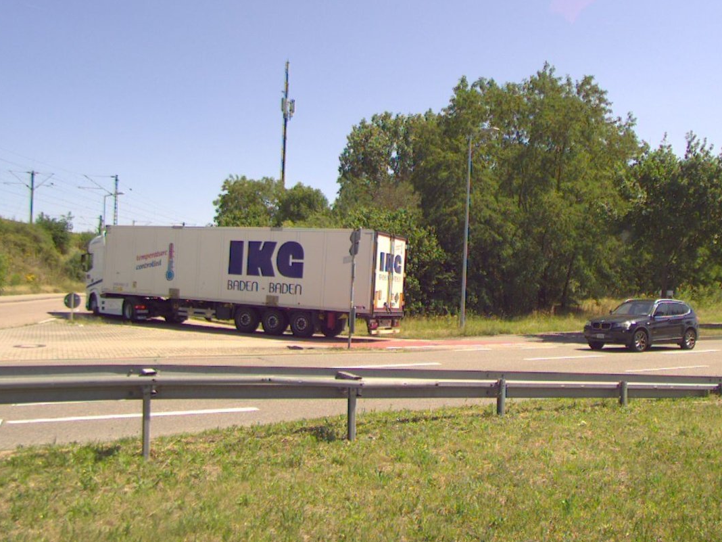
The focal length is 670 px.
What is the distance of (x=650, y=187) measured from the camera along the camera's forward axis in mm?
28269

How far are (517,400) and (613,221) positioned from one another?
69.4ft

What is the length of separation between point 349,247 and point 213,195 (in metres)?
34.1

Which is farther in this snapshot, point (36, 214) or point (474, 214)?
point (36, 214)

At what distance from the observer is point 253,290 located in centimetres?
2597

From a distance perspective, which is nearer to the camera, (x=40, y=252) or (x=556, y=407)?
(x=556, y=407)

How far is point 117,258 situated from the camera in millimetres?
29353

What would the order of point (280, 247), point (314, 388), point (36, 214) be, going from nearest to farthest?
point (314, 388), point (280, 247), point (36, 214)

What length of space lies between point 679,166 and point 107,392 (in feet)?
84.8

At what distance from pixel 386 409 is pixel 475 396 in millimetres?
1402

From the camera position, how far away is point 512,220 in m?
36.2

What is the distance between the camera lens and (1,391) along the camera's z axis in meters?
5.79

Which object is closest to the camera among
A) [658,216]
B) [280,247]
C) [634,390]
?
[634,390]

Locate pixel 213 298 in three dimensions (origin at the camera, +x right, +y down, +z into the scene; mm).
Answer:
(-6392, 1172, 29358)

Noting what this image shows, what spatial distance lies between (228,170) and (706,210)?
118ft

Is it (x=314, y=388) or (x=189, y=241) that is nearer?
(x=314, y=388)

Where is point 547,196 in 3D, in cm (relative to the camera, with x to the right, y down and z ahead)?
(985, -376, 3485)

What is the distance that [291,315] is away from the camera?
1009 inches

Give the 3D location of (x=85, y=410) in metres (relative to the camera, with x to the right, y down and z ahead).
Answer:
(-3.49, 1.71, 8.62)

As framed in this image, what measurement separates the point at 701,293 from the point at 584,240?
17.3 metres

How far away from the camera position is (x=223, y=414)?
835 centimetres

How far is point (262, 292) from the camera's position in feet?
84.6

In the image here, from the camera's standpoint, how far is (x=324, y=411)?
24.7 feet
